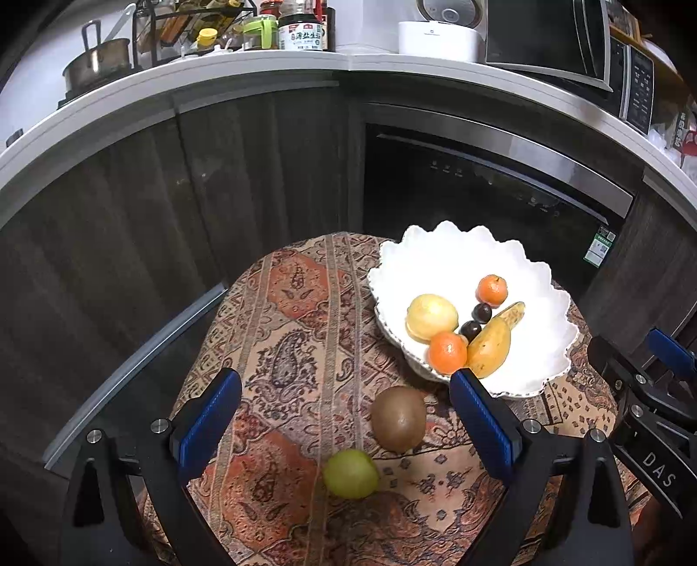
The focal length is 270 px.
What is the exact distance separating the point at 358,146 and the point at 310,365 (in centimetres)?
51.5

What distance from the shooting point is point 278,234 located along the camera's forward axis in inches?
21.38

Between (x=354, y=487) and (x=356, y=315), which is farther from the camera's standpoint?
(x=356, y=315)

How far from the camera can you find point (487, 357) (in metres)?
0.255

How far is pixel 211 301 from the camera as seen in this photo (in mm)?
462

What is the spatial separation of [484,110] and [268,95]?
0.383m

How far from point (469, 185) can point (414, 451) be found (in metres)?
0.488

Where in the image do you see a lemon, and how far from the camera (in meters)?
(431, 317), 0.285 meters

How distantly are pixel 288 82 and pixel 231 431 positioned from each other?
53.5 centimetres

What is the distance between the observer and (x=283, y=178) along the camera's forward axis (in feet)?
1.565

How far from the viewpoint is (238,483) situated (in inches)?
7.76

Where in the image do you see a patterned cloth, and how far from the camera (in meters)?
(301, 331), 0.333 meters

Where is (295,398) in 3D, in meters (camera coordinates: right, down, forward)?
(-0.053, 0.110, 0.271)

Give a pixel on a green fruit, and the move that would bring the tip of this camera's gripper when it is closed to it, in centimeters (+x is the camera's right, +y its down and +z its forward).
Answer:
(351, 473), offset (0.5, 10.9, 5.1)

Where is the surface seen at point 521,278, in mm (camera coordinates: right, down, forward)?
(272, -26, 350)

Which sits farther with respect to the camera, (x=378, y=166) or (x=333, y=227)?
(x=333, y=227)

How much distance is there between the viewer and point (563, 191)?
0.349 m

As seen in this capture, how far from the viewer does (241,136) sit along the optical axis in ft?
1.162

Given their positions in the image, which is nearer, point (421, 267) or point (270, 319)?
point (270, 319)

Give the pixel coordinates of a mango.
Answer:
(490, 348)

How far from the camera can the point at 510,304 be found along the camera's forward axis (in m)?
0.347

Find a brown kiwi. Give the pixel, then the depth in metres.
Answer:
(399, 419), 0.210 metres

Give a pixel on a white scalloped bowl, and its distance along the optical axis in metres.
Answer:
[440, 253], 0.388 metres
